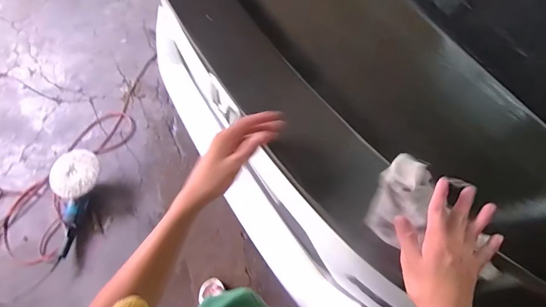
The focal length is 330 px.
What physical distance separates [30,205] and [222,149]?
139.1 cm

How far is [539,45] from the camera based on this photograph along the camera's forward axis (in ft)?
1.870

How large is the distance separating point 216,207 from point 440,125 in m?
0.928

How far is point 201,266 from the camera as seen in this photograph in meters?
1.342

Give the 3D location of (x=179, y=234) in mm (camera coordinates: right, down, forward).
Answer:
(-120, 105, 423)

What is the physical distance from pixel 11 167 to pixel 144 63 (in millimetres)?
769

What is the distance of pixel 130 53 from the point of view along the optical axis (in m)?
1.759

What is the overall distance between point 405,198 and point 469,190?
0.083 meters

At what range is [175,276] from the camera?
1301 millimetres

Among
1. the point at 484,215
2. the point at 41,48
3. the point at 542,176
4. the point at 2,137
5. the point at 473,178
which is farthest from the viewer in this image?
the point at 41,48

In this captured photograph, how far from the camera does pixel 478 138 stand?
26.20 inches

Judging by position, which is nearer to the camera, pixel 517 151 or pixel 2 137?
pixel 517 151

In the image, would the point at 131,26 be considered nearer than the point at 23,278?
No

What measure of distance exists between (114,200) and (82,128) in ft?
1.342

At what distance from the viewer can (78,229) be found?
1.348 m

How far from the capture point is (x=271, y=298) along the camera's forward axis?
4.332 feet

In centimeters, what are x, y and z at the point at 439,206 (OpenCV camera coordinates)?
(21.1, 6.7, 41.6)

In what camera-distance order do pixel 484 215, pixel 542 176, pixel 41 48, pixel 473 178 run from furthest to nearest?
pixel 41 48 > pixel 473 178 > pixel 542 176 > pixel 484 215

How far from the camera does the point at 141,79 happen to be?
5.541 ft

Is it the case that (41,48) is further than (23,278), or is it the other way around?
(41,48)

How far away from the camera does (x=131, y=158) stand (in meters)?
1.504

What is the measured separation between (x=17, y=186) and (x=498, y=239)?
1780mm

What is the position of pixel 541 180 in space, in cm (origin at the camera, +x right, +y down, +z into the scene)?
(47.6, 4.8, 58.3)
